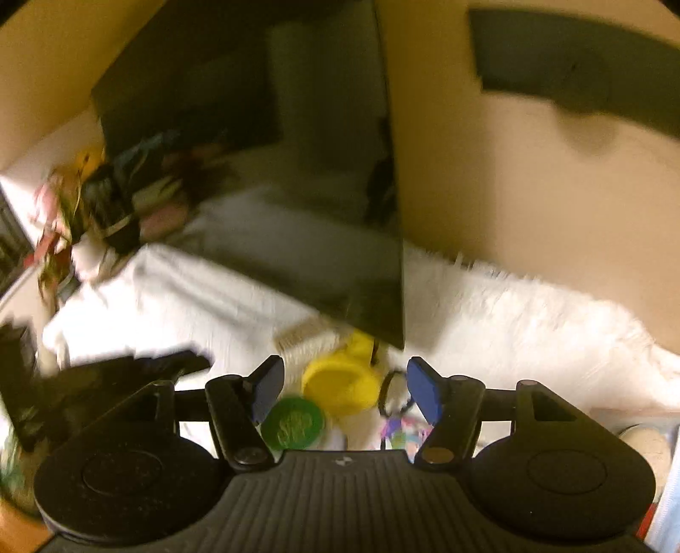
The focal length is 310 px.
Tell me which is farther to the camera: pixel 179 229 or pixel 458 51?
pixel 179 229

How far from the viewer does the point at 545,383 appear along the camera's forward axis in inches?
11.54

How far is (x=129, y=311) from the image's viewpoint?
0.543 metres

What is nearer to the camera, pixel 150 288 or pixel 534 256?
pixel 534 256

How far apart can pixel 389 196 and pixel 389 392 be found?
23.8 centimetres

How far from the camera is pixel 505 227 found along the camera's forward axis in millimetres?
303

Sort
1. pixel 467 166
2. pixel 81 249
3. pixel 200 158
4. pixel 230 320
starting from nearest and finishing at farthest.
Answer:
pixel 467 166, pixel 200 158, pixel 230 320, pixel 81 249

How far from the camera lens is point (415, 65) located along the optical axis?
243 millimetres

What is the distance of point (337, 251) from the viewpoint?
11.12 inches

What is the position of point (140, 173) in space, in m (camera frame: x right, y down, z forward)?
(-0.381, -0.210, 0.484)

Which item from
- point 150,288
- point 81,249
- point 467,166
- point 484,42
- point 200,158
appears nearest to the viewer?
point 484,42

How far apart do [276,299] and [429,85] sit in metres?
0.357

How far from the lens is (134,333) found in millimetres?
504

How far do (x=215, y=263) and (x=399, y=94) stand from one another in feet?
1.247

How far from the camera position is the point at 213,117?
0.273 m

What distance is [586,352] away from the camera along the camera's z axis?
0.269m

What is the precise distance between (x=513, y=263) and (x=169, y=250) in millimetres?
651

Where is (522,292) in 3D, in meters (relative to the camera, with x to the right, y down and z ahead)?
(0.185, 0.008, 0.296)

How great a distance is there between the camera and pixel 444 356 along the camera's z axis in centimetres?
34.8

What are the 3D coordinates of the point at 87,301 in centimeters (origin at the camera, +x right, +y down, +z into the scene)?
(-64.6, 4.1, 61.1)

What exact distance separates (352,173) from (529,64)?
0.547 ft

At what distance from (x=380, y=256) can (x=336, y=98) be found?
0.126 meters

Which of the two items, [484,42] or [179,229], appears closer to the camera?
[484,42]
